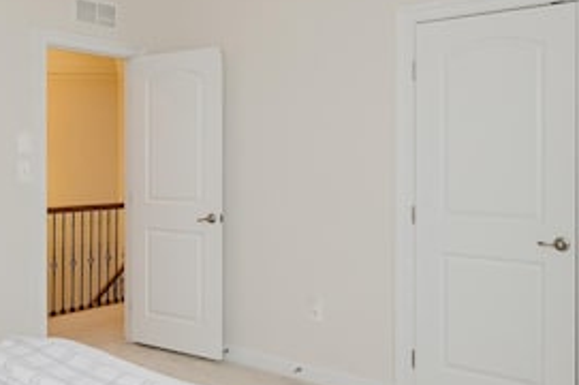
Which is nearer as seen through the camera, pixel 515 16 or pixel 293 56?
pixel 515 16

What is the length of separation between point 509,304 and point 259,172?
65.0 inches

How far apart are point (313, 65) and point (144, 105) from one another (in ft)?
4.39

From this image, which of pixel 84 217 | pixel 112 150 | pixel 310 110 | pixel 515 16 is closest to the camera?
pixel 515 16

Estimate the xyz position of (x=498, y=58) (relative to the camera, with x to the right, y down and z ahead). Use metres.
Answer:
(1.03, -0.69, 3.56)

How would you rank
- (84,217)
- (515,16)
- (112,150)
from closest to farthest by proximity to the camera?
(515,16)
(84,217)
(112,150)

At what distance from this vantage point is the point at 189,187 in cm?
454

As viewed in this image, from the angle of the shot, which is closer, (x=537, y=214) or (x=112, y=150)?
(x=537, y=214)

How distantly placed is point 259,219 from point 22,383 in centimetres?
258

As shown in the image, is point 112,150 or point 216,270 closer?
point 216,270

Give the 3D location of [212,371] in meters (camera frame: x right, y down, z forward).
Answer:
(-0.51, 1.13, 4.28)

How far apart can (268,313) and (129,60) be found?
2.05 m

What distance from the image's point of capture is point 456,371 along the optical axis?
148 inches

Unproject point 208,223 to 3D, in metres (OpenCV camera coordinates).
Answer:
(-0.57, 0.21, 4.48)

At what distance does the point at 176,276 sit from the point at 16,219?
122 centimetres

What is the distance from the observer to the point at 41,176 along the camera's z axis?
13.2 feet

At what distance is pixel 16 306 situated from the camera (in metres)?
3.89

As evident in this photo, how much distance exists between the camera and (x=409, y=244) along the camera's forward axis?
3.85 metres

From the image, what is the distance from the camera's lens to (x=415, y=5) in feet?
12.3

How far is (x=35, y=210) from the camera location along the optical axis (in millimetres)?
3998

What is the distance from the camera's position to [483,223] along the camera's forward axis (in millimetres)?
3658

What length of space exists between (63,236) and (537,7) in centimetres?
467

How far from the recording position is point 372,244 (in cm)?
396
